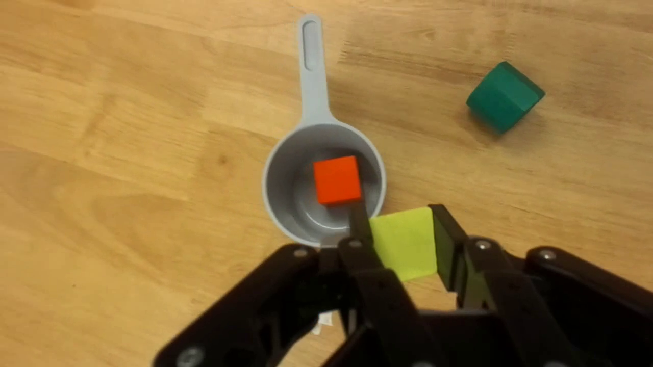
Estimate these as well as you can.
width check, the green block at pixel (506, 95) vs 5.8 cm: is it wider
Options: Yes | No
No
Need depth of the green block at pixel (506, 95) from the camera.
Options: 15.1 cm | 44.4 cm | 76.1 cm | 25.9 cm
25.9 cm
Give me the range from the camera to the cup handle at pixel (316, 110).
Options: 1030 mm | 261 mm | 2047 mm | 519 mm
261 mm
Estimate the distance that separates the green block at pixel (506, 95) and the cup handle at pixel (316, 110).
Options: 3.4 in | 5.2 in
5.2 in
